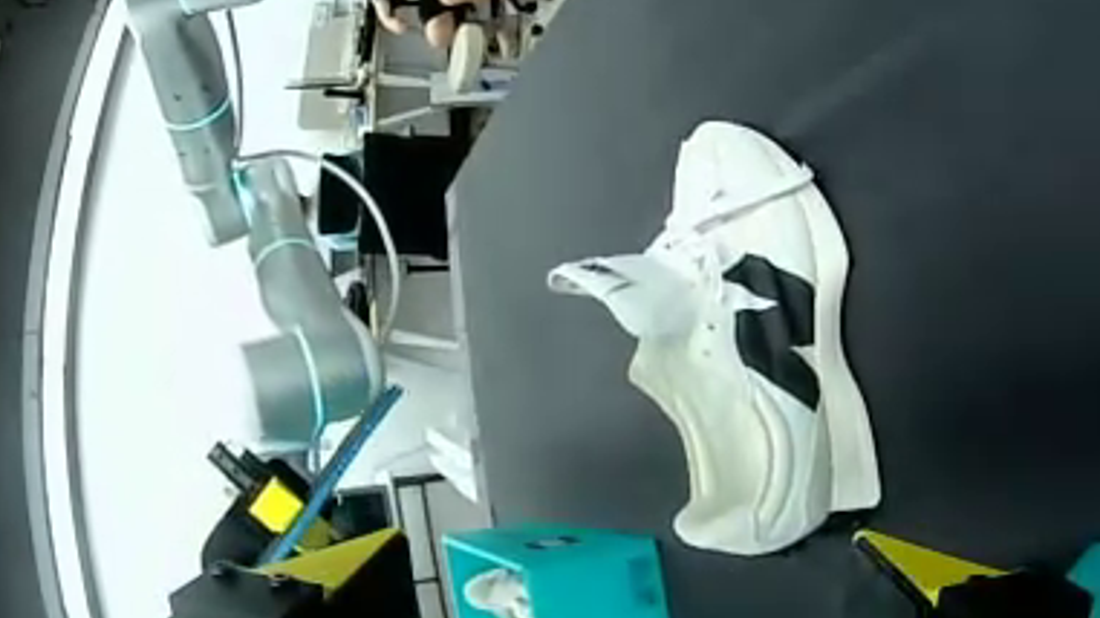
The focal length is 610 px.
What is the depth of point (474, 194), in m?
1.058
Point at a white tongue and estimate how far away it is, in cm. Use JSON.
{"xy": [642, 290], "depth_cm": 32.3}
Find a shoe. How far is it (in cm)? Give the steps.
Pixel: (731, 304)
Endpoints: (672, 212), (827, 513)
Size in the image = √((827 - 672)² + (513 - 212)²) = 339 px
True size ≈ 20.8 cm
Distance = focal length × true size / size in the image = 610 × 20.8 / 339 = 37.4 cm
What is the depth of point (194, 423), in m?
2.543
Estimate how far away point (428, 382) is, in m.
3.243
